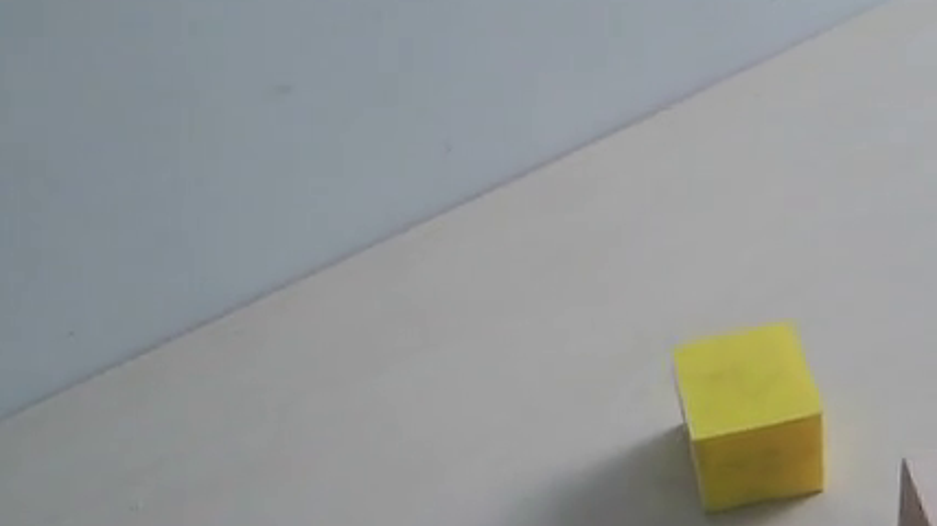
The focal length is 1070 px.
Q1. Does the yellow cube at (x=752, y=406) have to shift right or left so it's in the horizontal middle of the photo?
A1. left

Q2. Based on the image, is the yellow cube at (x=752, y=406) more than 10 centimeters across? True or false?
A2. false

